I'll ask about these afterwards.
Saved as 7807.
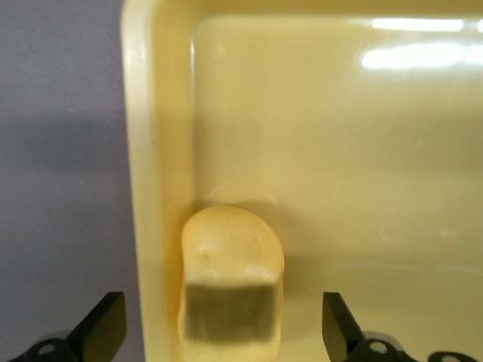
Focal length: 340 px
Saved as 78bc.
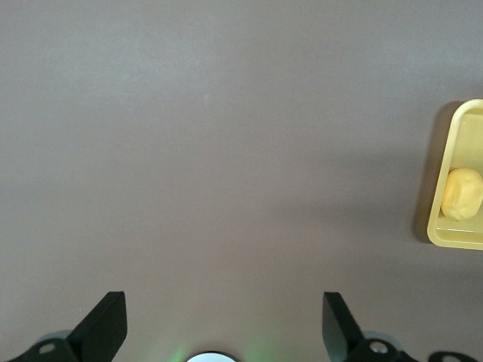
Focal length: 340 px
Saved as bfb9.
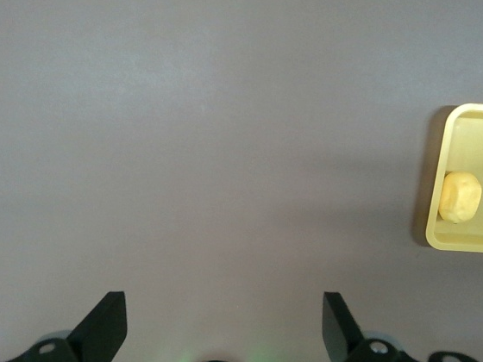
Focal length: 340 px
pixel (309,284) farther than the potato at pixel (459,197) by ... 3.4 inches
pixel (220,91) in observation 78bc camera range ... 22.8 inches
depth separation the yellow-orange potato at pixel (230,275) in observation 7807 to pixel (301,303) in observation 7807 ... 1.6 inches
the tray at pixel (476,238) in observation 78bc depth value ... 23.7 inches
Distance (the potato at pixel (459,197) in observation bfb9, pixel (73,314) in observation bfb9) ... 30.5 inches
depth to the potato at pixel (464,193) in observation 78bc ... 21.8 inches
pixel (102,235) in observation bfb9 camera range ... 25.6 inches
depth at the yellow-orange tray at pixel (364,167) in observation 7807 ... 7.2 inches
